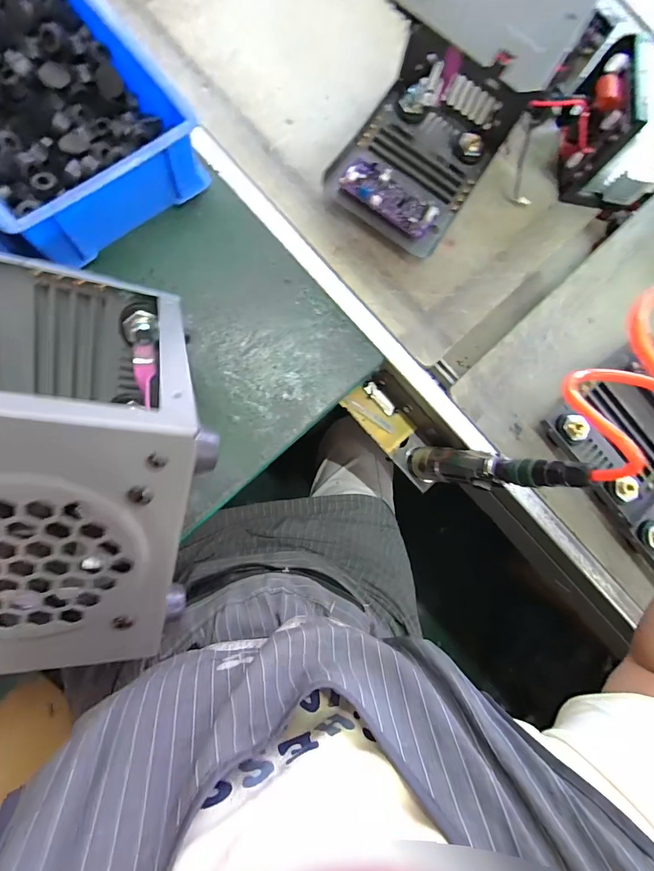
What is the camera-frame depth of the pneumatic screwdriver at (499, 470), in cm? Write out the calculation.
Edge pixels: (407, 461), (591, 483)
Physical size parallel to the image plane: about 19.2 cm
Size in the image = sqrt((591 - 407)^2 + (483 - 461)^2) = 185 px
Focal length: about 400 px
Distance from the camera = focal length * physical size / size in the image = 400 * 19.2 / 185 = 41.5 cm
